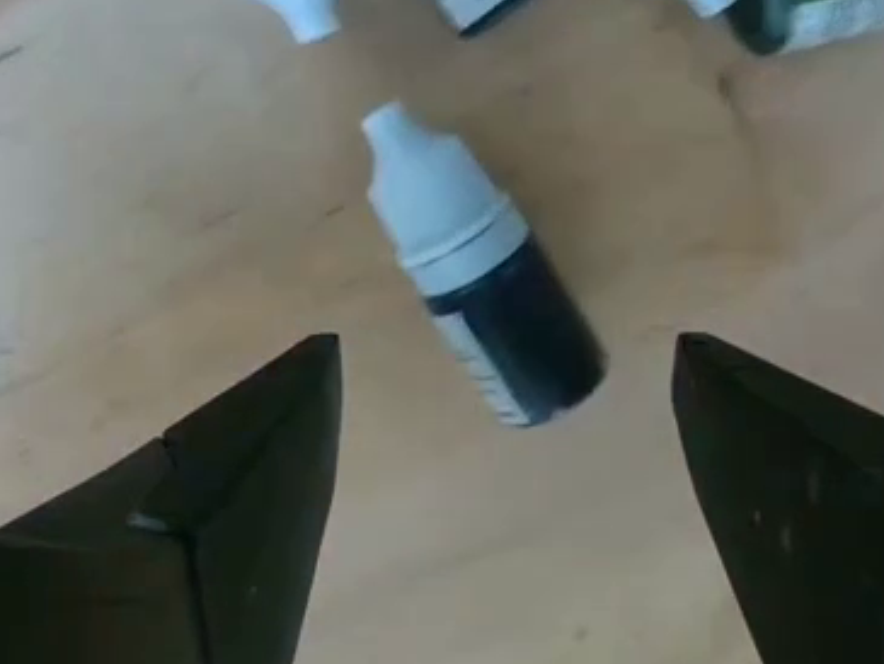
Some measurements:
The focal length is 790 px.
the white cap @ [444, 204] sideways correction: 11 mm left
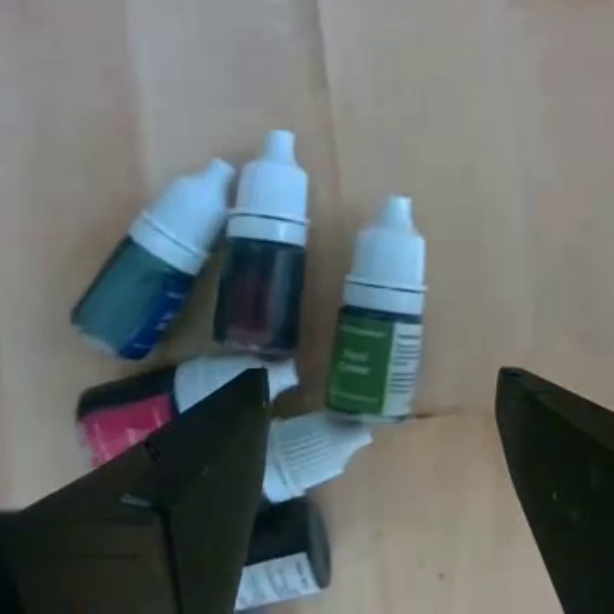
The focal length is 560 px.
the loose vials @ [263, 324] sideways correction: 27 mm left
